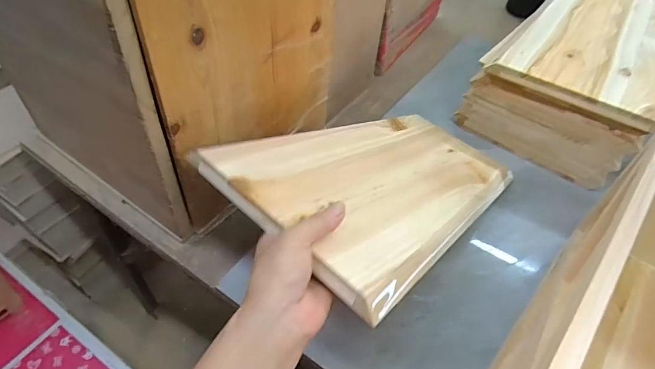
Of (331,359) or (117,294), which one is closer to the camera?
(331,359)

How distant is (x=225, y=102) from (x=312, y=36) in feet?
0.518

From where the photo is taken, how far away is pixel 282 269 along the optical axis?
0.323m

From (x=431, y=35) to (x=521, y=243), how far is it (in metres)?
0.529

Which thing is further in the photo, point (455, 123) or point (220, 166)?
point (455, 123)

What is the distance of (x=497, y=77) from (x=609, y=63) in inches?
6.45

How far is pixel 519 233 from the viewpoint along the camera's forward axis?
59.9 cm

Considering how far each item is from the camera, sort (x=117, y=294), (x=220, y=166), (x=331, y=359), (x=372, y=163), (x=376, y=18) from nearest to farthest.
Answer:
(x=220, y=166) → (x=331, y=359) → (x=372, y=163) → (x=376, y=18) → (x=117, y=294)

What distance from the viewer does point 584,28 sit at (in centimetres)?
70.2

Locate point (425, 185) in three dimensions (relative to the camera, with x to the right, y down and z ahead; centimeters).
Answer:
(12.1, 0.1, 52.3)

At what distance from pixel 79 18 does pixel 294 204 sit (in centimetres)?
24.8

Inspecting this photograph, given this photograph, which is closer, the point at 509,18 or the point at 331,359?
the point at 331,359

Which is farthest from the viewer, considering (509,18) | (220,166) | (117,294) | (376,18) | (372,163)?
(117,294)

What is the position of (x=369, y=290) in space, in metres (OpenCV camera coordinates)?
(0.033, 0.084, 0.334)

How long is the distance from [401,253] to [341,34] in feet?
1.211

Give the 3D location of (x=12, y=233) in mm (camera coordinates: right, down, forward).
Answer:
(-938, 147, 1232)

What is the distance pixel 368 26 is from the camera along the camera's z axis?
702 millimetres

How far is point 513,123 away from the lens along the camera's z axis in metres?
0.678

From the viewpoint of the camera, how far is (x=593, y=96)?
0.580 meters

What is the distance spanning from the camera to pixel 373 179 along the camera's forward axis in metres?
0.487

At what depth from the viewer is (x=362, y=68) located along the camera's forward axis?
0.764m

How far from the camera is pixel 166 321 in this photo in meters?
1.172

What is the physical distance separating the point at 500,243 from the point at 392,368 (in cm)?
24.2
